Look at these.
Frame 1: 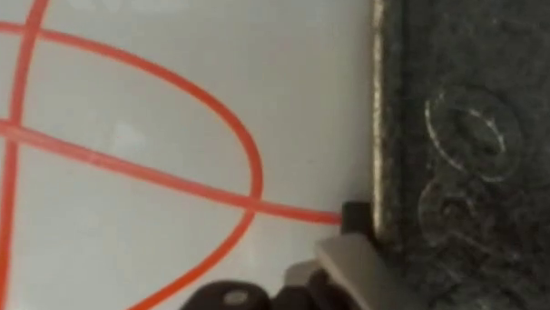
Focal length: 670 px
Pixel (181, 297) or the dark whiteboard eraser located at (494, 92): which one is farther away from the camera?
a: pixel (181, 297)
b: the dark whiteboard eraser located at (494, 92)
a
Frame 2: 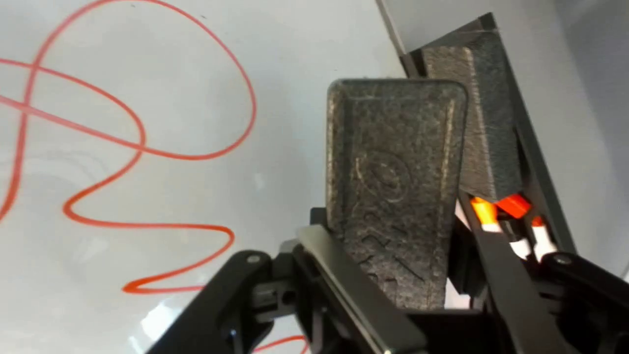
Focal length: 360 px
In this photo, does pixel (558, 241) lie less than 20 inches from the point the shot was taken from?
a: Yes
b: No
a
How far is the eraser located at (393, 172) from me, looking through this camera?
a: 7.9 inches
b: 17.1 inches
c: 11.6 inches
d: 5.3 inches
d
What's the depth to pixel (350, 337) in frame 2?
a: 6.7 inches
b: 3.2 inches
b
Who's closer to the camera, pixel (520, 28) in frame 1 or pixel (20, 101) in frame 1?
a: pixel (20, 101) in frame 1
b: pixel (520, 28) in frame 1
b
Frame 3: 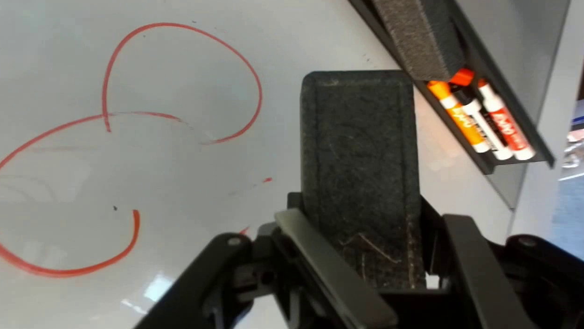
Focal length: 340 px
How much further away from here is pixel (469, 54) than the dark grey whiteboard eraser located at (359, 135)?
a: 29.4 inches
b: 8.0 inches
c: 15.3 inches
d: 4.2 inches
b
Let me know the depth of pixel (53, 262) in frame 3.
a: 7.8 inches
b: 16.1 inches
a
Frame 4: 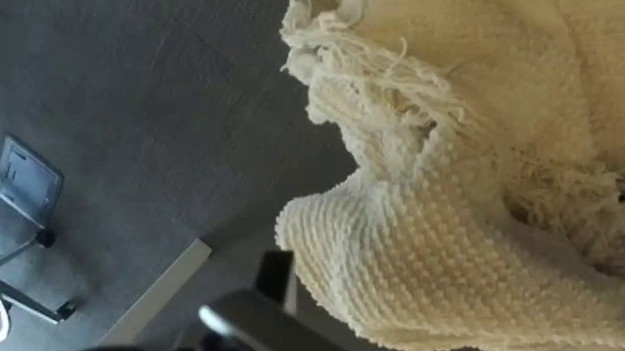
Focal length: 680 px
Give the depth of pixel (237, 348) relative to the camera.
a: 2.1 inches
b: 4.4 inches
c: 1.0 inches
b
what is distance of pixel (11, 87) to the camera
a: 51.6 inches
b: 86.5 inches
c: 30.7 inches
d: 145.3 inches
b
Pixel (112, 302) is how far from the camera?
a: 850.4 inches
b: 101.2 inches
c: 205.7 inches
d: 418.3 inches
b
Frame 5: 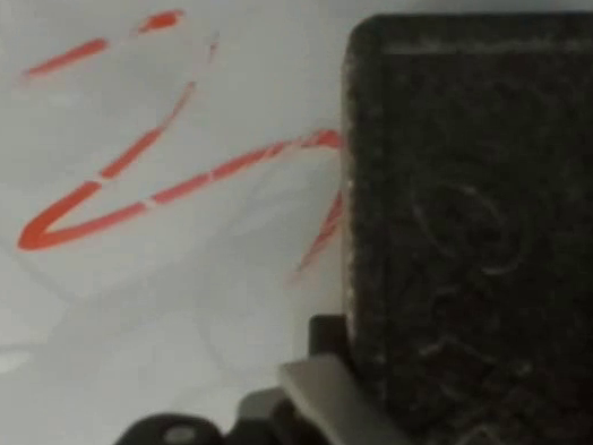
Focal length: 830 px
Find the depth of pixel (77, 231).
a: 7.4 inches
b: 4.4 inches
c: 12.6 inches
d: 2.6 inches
a
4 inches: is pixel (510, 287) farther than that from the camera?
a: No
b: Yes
b
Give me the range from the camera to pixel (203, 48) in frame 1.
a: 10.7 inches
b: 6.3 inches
b
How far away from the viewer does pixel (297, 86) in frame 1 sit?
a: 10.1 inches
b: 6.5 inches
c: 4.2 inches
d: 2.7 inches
b
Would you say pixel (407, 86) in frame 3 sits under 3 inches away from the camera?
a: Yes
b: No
b
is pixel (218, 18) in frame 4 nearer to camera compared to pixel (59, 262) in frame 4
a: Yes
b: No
a
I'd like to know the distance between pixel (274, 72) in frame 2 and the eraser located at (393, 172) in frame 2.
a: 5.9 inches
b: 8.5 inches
a
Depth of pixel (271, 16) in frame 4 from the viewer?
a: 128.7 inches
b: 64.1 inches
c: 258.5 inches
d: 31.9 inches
b
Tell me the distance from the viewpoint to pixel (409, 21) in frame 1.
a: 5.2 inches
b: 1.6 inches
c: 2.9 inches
a
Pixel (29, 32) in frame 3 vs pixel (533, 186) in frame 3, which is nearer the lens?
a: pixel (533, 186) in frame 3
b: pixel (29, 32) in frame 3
b
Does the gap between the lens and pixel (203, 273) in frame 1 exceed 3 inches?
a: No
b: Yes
b
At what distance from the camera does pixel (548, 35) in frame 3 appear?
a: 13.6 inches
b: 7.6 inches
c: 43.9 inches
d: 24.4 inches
d
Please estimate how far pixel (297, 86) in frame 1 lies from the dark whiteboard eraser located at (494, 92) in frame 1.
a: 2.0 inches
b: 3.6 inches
a
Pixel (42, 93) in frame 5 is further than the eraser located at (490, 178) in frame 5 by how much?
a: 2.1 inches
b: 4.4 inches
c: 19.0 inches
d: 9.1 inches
a
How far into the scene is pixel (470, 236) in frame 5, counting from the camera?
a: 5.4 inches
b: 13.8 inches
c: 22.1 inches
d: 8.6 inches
a
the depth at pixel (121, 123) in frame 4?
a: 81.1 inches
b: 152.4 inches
a
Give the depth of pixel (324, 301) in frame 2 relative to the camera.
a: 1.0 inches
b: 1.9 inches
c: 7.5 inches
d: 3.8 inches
d
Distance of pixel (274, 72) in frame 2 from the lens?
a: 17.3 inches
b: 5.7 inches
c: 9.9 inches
c
